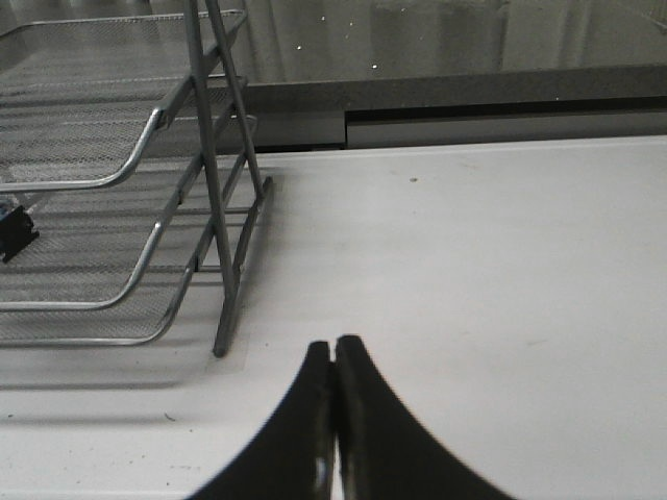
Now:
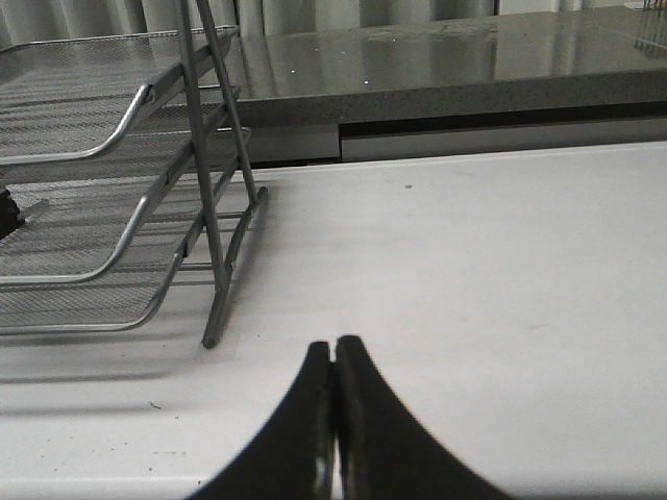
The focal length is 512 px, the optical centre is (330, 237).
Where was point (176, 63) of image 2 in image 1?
[187, 76]
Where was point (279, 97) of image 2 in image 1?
[286, 82]
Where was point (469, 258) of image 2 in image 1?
[472, 265]
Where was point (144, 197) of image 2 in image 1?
[158, 222]
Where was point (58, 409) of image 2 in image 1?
[77, 418]
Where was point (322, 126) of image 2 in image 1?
[329, 111]
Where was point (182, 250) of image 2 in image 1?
[194, 264]
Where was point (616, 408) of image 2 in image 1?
[607, 434]
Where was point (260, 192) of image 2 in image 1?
[265, 183]
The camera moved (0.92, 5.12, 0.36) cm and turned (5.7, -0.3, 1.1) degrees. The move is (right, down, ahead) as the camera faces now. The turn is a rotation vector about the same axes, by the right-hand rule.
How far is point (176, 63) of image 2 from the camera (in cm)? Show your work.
In image 1: (187, 76)
Lens distortion: small
With the camera's turn undone = (187, 76) rotated by (-5.7, 0.3, -1.1) degrees = (191, 133)
Disparity in y = 133 - 63 = 70 px
Pixels from centre = 133 - 237 = -104 px
Depth = (focal length * move down - pixels from centre * move ahead) / disparity = (512 * 5.12 - (-104) * 0.36) / 70 = (2621.44 - (-37.44)) / 70 = 2658.88 / 70 = 38.0 cm
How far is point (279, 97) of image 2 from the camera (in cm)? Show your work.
In image 1: (286, 82)
Lens distortion: small
With the camera's turn undone = (286, 82) rotated by (-5.7, 0.3, -1.1) degrees = (287, 137)
Disparity in y = 137 - 97 = 40 px
Pixels from centre = 137 - 237 = -100 px
Depth = (focal length * move down - pixels from centre * move ahead) / disparity = (512 * 5.12 - (-100) * 0.36) / 40 = (2621.44 - (-36)) / 40 = 2657.44 / 40 = 66.4 cm
